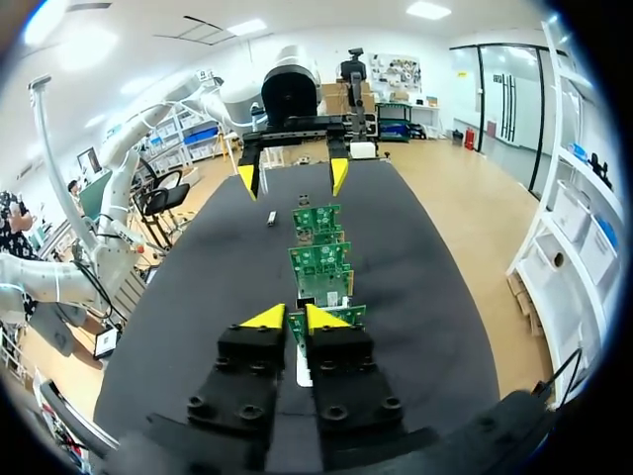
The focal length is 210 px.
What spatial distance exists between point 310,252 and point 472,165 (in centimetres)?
346.6

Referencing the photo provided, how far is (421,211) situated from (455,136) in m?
4.207

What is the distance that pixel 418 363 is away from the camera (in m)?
0.208

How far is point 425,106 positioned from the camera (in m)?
3.094

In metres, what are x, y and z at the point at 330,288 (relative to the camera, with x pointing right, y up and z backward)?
(0.035, -0.073, -0.255)

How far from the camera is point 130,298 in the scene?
0.537 m

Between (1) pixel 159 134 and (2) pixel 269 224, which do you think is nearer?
(2) pixel 269 224

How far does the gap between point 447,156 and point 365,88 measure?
172.1 centimetres

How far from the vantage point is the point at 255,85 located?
0.325 meters

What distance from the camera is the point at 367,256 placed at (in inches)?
15.19

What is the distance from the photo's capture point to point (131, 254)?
21.69 inches

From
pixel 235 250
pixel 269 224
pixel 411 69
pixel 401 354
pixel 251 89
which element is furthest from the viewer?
pixel 411 69

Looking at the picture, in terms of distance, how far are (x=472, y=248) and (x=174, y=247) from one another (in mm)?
1782

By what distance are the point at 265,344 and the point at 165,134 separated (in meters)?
5.553

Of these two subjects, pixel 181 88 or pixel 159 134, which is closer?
pixel 181 88

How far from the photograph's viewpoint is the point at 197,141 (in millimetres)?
3674

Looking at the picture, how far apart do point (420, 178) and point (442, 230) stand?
0.942m

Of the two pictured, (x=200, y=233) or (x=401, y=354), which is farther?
(x=200, y=233)

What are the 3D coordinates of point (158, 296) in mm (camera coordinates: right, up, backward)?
(-317, -145, -364)

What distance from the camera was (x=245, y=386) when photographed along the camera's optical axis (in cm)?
5.6

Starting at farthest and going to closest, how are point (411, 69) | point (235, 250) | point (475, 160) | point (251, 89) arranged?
point (411, 69)
point (475, 160)
point (235, 250)
point (251, 89)

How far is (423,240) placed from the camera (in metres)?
0.389

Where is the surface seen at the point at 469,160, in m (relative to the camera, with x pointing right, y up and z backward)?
(2.686, 1.130, -2.435)
